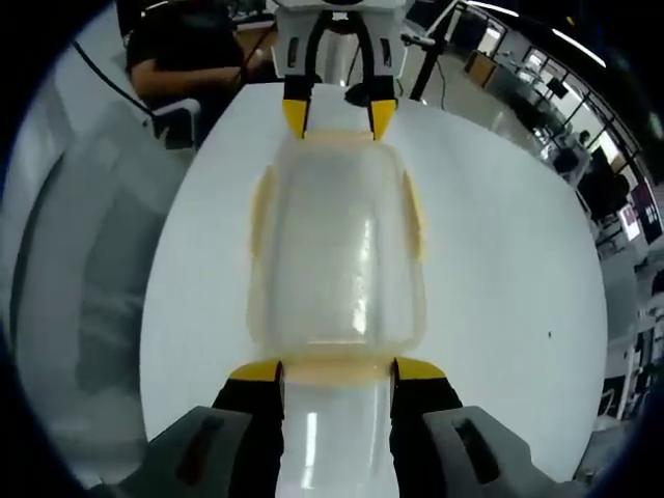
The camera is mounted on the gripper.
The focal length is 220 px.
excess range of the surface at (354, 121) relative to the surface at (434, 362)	12.1 cm.
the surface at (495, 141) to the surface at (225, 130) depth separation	11.1 cm.
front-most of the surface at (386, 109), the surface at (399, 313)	The surface at (386, 109).
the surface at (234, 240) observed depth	21.9 cm.
